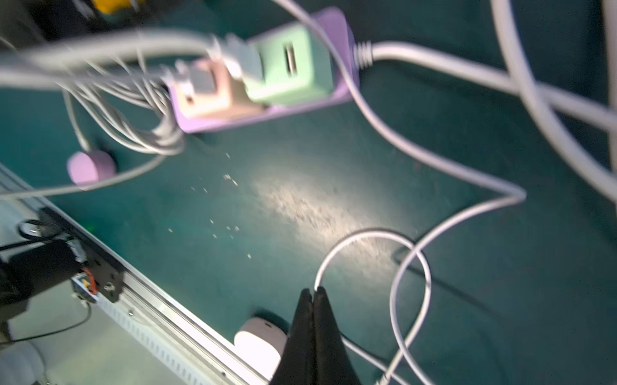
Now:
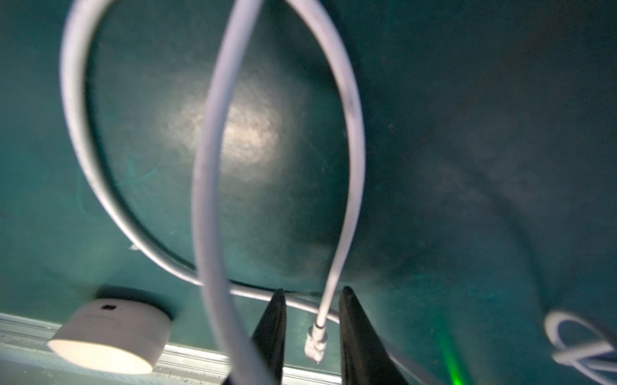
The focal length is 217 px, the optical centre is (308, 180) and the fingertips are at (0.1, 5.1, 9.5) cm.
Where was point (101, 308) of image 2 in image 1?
[264, 324]
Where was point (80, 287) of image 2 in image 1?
[247, 305]
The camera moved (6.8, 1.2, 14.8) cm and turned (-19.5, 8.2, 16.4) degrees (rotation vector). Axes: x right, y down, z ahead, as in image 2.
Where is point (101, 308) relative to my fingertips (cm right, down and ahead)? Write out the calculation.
Match in image 1: (264, 324)
Lens distortion: small
With the camera's turn undone = (264, 324) rotated by (19.5, -8.2, -16.4) degrees = (268, 247)
Shift in x = 268 − 101 = 167 px
Pixels from centre = 268 − 308 = -40 px
Depth = (focal length × move right − pixels from centre × move ahead) / shift = (217 × 6.8 − (-40) × 14.8) / 167 = (1475.6 − (-592)) / 167 = 2067.6 / 167 = 12.4 cm
Right of the camera ≈ -11.9 cm
Down from the camera ≈ 6.9 cm
Offset = (right, down, depth) − fingertips = (-11.9, 6.9, 12.4) − (0.1, 5.1, 9.5) = (-12.0, 1.8, 2.9) cm
Would the fingertips close on that exact spot? no
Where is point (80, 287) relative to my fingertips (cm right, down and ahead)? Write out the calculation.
Match in image 1: (247, 305)
Lens distortion: small
With the camera's turn undone = (247, 305) rotated by (19.5, -8.2, -16.4) degrees = (248, 238)
Shift in x = 248 − 80 = 168 px
Pixels from centre = 248 − 308 = -60 px
Depth = (focal length × move right − pixels from centre × move ahead) / shift = (217 × 6.8 − (-60) × 14.8) / 168 = (1475.6 − (-888)) / 168 = 2363.6 / 168 = 14.1 cm
Right of the camera ≈ -14.9 cm
Down from the camera ≈ 6.6 cm
Offset = (right, down, depth) − fingertips = (-14.9, 6.6, 14.1) − (0.1, 5.1, 9.5) = (-15.0, 1.5, 4.6) cm
Would the fingertips close on that exact spot? no
